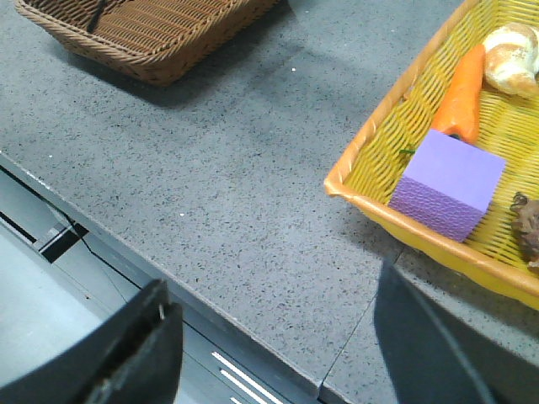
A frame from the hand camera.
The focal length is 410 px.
(1) In the gripper's frame, what is the left/right and up/down move toward the carrot (m)? Round it.
Solution: right by 0.17 and up by 0.00
(2) Distance, please: fingertips to the yellow basket at (365, 174). (Unit: m) Round it.
Solution: 0.23
(3) alignment move for the bread roll (m)? Round it.
Solution: right by 0.24 and up by 0.05
